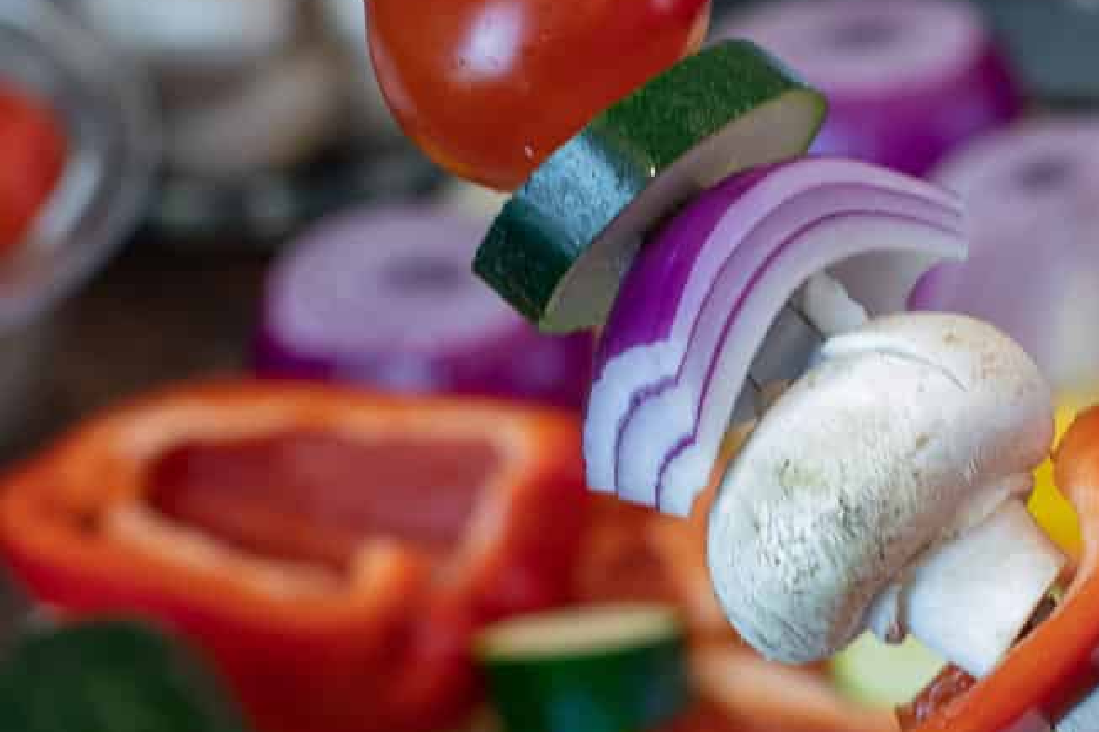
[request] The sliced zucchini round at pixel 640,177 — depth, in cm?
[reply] Maybe 48.4 centimetres.
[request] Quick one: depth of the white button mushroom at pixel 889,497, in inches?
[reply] Approximately 19.1 inches.
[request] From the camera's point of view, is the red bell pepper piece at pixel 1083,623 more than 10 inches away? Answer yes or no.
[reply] Yes
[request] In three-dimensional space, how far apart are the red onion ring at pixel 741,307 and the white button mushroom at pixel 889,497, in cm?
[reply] Close to 2.8 centimetres.
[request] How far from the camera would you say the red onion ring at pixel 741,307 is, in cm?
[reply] It's about 49.3 centimetres away.
